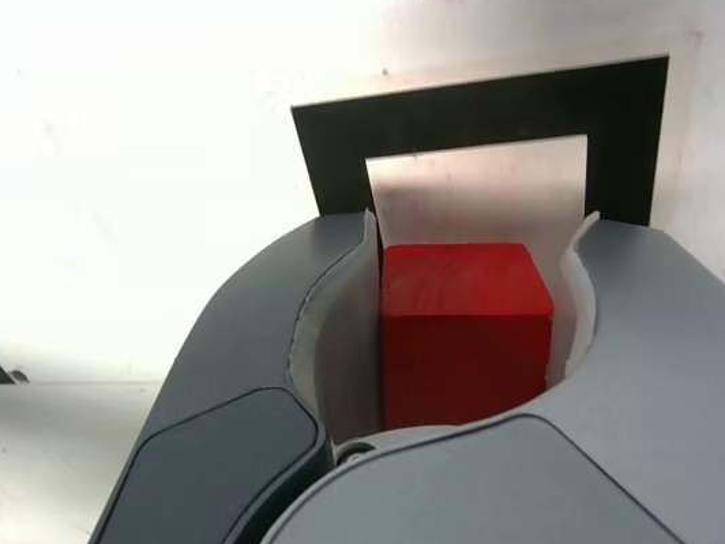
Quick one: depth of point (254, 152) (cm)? From the lens, point (254, 152) is about 16.0 centimetres away.
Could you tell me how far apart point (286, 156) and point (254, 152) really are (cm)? Between point (286, 156) and point (254, 152), the distance is 1.0 centimetres.
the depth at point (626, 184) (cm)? From the lens, point (626, 184) is about 14.7 centimetres away.
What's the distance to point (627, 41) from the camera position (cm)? Point (627, 41) has a depth from the camera of 12.5 centimetres.
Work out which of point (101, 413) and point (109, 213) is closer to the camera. Of point (101, 413) and point (109, 213), the camera is closer to point (109, 213).
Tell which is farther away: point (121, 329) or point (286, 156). Comparing how far point (121, 329) and point (286, 156) are from the camera, the farther is point (121, 329).
